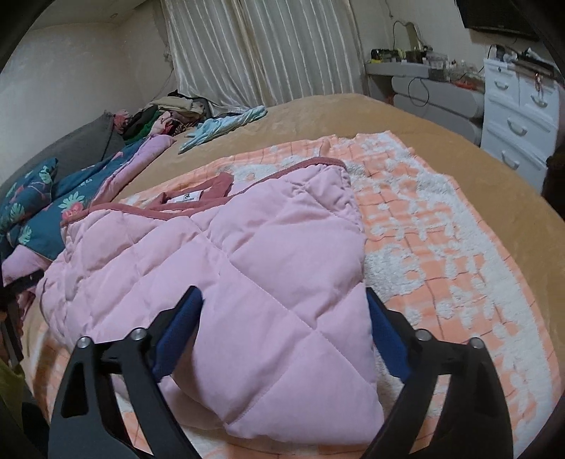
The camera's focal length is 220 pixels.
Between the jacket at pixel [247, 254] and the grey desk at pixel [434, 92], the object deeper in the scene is the grey desk.
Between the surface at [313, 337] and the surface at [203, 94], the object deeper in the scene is the surface at [203, 94].
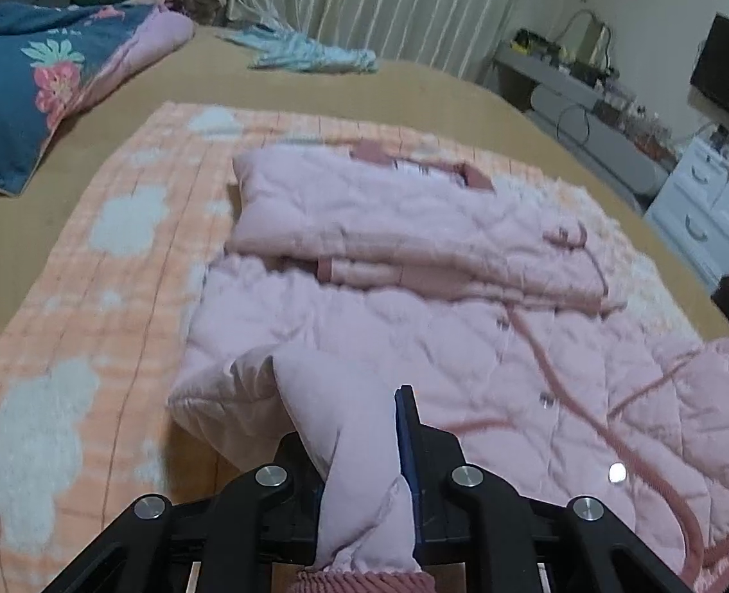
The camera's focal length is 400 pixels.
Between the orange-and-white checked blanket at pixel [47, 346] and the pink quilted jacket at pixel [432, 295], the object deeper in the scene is the pink quilted jacket.
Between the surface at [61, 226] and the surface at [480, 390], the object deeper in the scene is the surface at [61, 226].
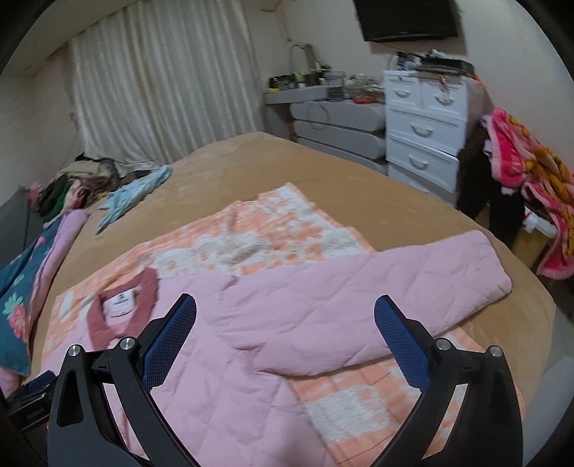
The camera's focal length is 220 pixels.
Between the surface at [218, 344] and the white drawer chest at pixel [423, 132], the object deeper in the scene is the white drawer chest at pixel [423, 132].
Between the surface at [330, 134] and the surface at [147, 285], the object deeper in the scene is the surface at [330, 134].
